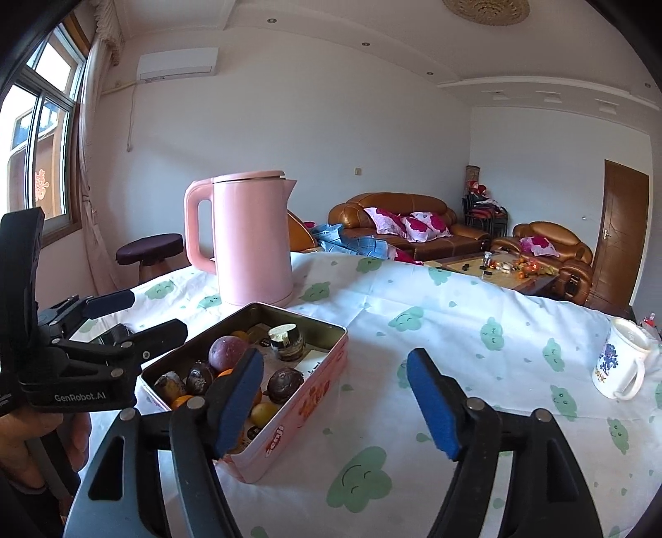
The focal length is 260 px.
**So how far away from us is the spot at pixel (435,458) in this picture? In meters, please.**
about 0.175 m

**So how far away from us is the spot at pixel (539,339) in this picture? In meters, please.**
about 0.308 m

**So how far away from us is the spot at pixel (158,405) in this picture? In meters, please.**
about 0.172 m

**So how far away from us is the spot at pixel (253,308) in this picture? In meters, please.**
about 0.346 m

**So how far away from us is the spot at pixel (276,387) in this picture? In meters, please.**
about 0.232 m

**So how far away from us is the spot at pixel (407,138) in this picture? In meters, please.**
about 3.021 m

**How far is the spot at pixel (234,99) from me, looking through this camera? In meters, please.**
about 1.854 m

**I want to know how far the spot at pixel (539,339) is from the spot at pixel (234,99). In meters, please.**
about 2.784 m

